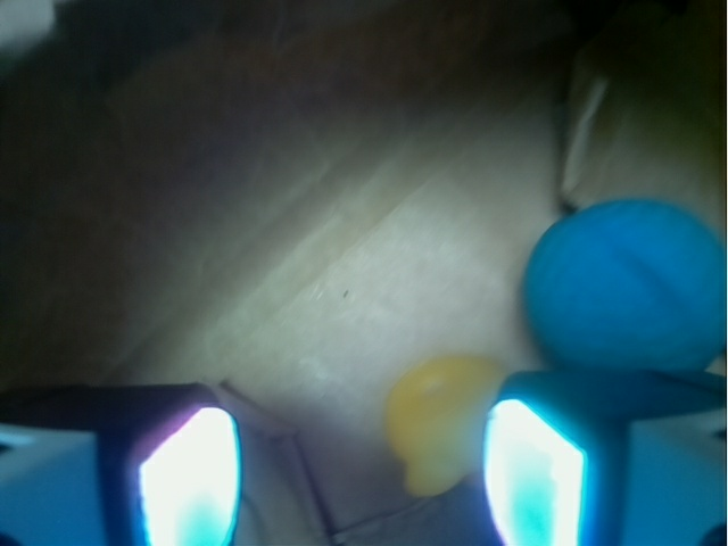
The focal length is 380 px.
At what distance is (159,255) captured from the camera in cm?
10.4

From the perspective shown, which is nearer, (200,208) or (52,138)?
(52,138)

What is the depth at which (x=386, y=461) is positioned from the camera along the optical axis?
9.9 centimetres

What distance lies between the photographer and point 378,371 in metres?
0.105

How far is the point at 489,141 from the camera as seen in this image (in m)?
0.112

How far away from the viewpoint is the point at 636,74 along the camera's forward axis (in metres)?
0.103

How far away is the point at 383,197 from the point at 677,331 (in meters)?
0.078

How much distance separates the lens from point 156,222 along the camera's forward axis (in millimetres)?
99

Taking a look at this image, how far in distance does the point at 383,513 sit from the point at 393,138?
0.106 meters

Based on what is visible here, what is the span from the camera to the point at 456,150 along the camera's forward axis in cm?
11.3

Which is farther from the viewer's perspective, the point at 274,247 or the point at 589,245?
the point at 274,247

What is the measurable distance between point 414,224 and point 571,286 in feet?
0.161

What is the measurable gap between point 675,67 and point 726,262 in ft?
0.242

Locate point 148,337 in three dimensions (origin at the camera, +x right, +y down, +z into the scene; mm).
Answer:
(-61, 18, 114)

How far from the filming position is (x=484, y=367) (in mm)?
94

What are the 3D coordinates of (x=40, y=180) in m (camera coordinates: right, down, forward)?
(-0.063, -0.020, 0.073)

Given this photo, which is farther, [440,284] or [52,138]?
[440,284]
